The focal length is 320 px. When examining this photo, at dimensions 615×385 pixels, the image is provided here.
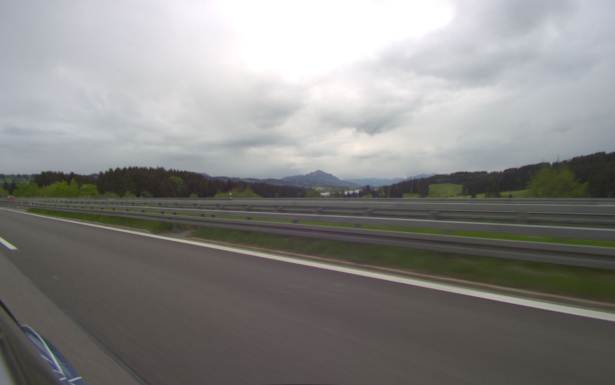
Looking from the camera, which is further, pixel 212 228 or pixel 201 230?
pixel 201 230

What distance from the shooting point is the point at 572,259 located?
185 inches

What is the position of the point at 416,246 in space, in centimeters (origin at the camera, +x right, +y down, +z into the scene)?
(217, 103, 611)

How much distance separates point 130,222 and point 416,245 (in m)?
14.4

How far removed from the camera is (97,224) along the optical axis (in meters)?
17.5

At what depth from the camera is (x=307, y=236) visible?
316 inches

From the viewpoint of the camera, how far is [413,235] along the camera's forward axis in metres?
7.65

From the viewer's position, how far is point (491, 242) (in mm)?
5348

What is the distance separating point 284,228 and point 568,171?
2409 centimetres

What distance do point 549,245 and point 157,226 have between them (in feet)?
43.0

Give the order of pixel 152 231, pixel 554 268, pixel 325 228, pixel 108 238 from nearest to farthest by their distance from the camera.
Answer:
pixel 554 268 < pixel 325 228 < pixel 108 238 < pixel 152 231

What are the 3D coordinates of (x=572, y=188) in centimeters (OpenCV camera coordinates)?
(1915, -22, 2268)

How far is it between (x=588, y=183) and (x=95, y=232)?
30664 millimetres

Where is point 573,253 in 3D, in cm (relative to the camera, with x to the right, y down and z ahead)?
(399, 89, 471)

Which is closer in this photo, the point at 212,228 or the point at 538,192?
the point at 212,228

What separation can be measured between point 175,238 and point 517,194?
80.3 ft

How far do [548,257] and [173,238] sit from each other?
1095 centimetres

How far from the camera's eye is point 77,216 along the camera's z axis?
2113cm

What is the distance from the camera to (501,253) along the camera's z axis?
5.26 meters

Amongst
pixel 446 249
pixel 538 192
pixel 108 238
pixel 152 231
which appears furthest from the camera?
pixel 538 192

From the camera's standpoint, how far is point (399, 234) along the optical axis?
7.80 m

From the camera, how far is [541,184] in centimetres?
2340

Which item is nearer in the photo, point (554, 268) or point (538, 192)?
point (554, 268)
